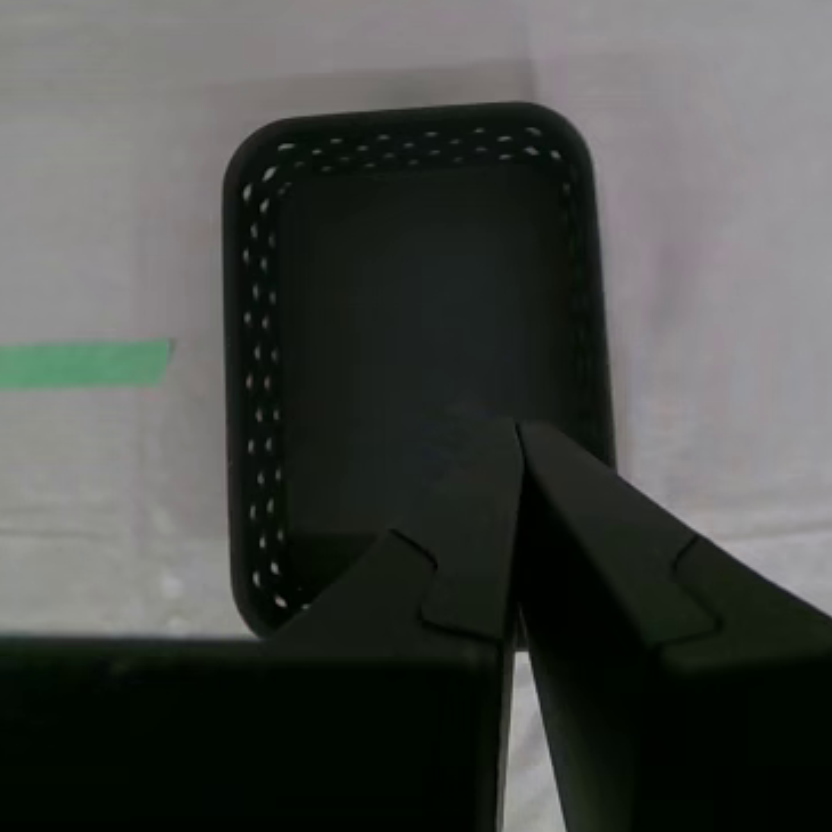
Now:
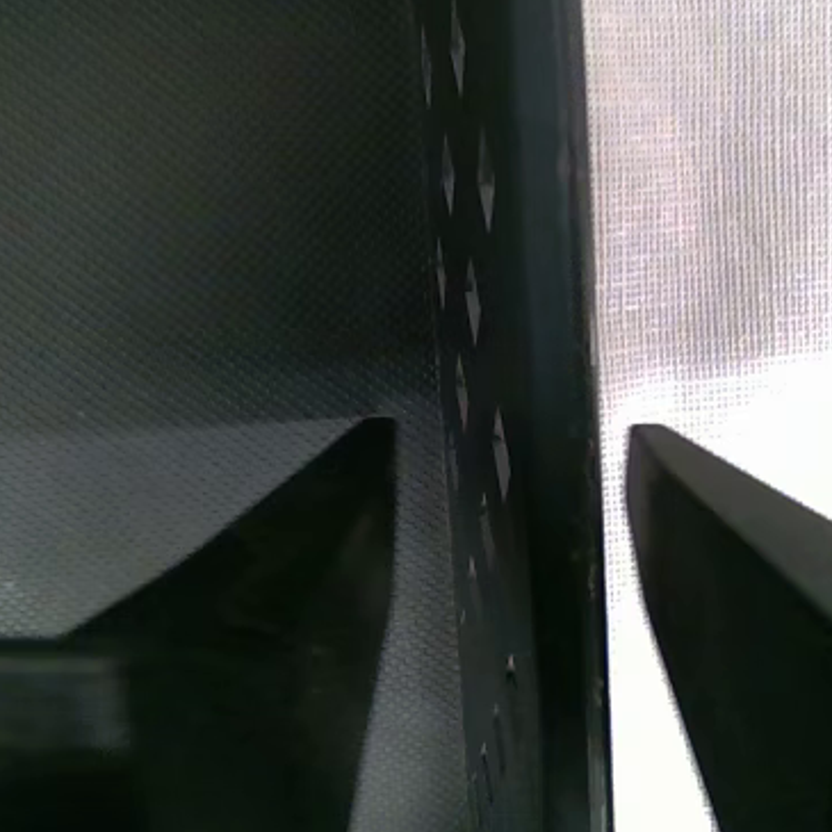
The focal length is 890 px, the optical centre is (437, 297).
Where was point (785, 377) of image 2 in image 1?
[691, 324]
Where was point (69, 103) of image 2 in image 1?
[460, 235]
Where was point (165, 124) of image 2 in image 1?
[488, 241]
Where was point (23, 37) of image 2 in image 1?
[448, 216]
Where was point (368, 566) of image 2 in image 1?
on the gripper
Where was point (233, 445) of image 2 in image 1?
[504, 342]
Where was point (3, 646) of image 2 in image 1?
on the gripper
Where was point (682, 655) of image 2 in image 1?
on the gripper
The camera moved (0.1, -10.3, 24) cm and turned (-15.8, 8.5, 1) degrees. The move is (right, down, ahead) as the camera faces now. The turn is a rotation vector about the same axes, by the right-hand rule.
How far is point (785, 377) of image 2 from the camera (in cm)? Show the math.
Match in image 1: (691, 324)
Lens distortion: small
With the camera's turn undone = (691, 324) rotated by (15.8, -8.5, -1) degrees = (556, 73)
Shift in y = 73 - 377 = -304 px
Pixels from centre = 73 - 297 = -224 px
Depth = (focal length · move down - pixels from centre · move ahead) / shift = (890 · (-10.3) - (-224) · 24) / (-304) = (-9167 - (-5376)) / (-304) = -3791 / (-304) = 12.5 cm
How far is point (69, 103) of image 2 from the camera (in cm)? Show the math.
Match in image 1: (460, 235)
Lens distortion: small
With the camera's turn undone = (460, 235) rotated by (15.8, -8.5, -1) degrees = (320, -24)
Shift in x = 320 - 69 = 251 px
Pixels from centre = 320 - 437 = -117 px
Depth = (focal length · move right - pixels from centre · move ahead) / shift = (890 · 0.1 - (-117) · 24) / 251 = (89 - (-2808)) / 251 = 2897 / 251 = 11.5 cm
